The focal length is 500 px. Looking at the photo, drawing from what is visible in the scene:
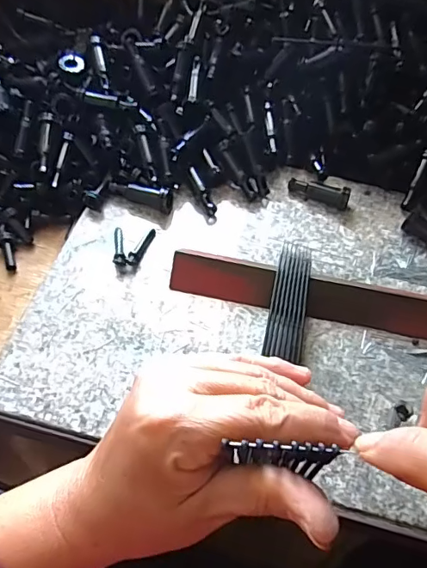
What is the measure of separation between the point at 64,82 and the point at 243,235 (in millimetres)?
259

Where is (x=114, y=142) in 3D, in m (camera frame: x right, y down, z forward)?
(-0.103, -0.148, 0.542)

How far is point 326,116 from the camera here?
1.890ft

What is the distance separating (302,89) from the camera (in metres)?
0.574

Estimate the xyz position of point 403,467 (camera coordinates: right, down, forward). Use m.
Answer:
(0.056, 0.054, 0.141)

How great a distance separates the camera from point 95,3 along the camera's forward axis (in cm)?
72.8

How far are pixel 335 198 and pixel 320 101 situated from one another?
12.2 centimetres

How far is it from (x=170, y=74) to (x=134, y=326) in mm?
304

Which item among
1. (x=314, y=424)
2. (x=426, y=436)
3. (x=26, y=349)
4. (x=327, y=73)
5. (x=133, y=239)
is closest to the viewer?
(x=426, y=436)

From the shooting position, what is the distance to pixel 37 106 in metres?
0.558

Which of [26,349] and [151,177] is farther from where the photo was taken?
[151,177]

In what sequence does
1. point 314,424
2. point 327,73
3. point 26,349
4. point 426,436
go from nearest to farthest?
1. point 426,436
2. point 314,424
3. point 26,349
4. point 327,73

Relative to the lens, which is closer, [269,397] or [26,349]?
[269,397]

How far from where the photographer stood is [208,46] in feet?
1.948

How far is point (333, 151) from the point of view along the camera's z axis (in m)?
0.584

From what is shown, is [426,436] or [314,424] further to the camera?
[314,424]

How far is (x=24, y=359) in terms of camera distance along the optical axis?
1.394 feet

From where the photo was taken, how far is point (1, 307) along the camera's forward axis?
486mm

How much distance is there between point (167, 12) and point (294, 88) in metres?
0.186

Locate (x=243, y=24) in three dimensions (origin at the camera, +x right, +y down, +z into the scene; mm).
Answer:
(35, -296, 592)

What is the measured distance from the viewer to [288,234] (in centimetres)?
52.0

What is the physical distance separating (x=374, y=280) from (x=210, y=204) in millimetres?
183

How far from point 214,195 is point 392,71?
0.235 meters
